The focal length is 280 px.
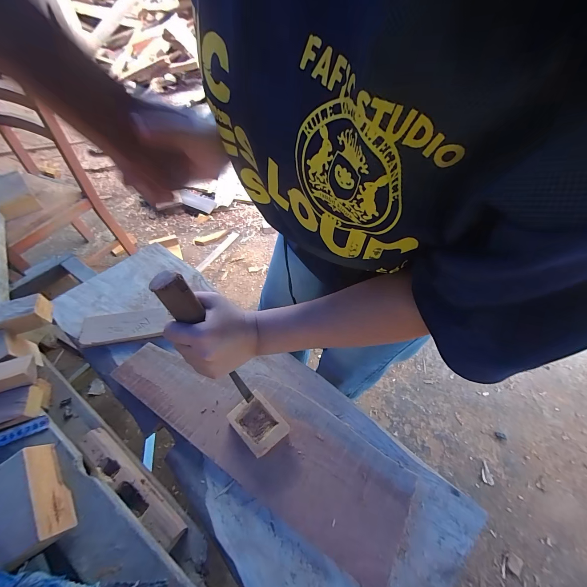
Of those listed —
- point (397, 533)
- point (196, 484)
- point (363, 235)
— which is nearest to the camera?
point (363, 235)

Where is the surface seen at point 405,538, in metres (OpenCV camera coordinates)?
(0.156, 0.340, 0.386)

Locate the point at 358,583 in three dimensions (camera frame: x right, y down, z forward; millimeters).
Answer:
(84, 375, 360)

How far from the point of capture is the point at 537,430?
1107mm

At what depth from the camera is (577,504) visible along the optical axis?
98.2cm

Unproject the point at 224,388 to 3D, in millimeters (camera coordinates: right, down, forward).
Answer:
(-123, 168, 494)

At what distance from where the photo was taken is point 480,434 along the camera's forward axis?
1.089 meters

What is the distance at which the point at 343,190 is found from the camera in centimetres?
17.4

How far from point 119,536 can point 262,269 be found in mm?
1311

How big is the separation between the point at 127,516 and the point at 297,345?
0.319m

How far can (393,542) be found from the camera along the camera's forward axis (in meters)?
0.373

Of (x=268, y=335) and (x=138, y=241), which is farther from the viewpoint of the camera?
(x=138, y=241)

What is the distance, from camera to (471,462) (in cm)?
103.2

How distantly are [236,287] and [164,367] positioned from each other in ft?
3.304

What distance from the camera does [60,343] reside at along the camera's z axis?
125.4 centimetres

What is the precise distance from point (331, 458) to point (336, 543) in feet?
0.320

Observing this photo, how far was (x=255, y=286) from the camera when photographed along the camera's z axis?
1504 mm

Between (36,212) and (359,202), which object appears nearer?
(359,202)

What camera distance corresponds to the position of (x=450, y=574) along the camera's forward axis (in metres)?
0.363

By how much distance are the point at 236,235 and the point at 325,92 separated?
5.562 feet

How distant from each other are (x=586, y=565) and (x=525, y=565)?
21.1 centimetres

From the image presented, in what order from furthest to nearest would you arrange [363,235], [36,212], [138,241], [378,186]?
[138,241]
[36,212]
[363,235]
[378,186]

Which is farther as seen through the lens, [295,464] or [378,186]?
[295,464]
